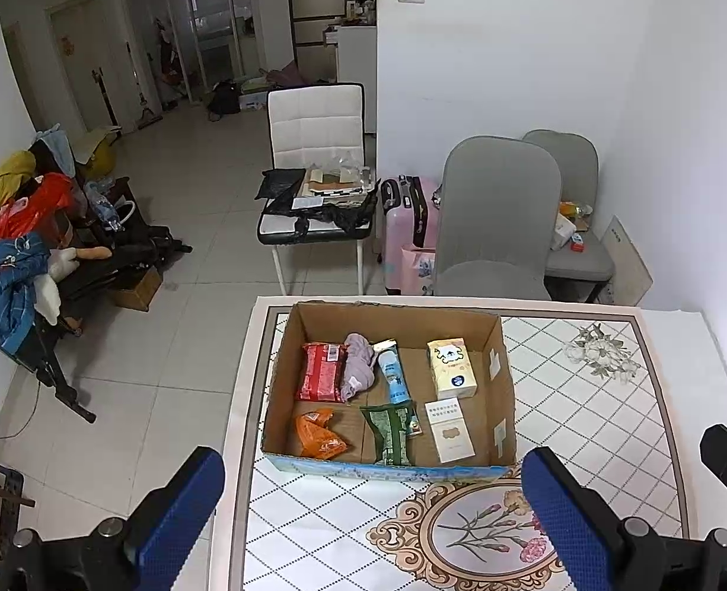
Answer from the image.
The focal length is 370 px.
From where the picture was taken, the blue tube @ (x=394, y=372) is about 57.6 centimetres away.
From where the picture was taken, the pink suitcase @ (x=407, y=224) is about 129.1 centimetres away.
From where the picture was taken, the table @ (x=606, y=414) is about 53.6 centimetres away.
From where the picture was taken, the white card box @ (x=450, y=430) is about 51.6 centimetres away.
From where the picture was taken, the mauve cloth @ (x=358, y=365) is about 56.4 centimetres away.
From where the picture was taken, pixel (x=332, y=283) is about 170.5 centimetres away.
The z-distance from the camera to the red packet @ (x=322, y=374) is 56.4 centimetres.
